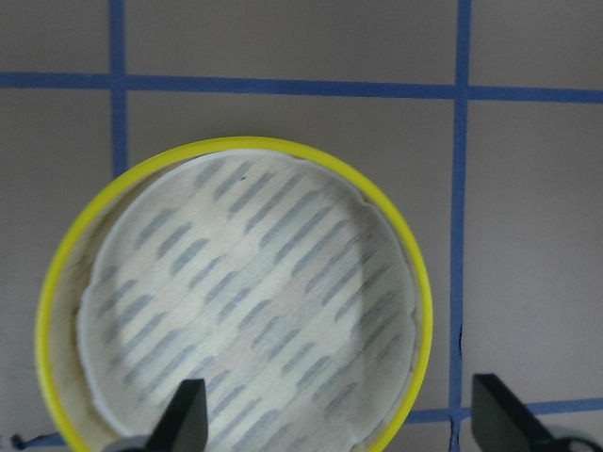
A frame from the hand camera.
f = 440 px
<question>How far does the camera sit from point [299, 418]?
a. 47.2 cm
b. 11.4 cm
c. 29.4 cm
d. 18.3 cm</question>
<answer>c.</answer>
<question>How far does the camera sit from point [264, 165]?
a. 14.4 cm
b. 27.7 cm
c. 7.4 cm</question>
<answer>b.</answer>
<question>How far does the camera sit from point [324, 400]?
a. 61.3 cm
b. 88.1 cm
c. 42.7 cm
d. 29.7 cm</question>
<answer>d.</answer>
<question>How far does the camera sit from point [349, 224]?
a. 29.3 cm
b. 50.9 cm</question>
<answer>a.</answer>
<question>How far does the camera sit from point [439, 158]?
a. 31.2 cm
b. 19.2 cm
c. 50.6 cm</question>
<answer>a.</answer>
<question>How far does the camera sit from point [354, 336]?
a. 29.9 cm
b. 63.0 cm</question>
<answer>a.</answer>
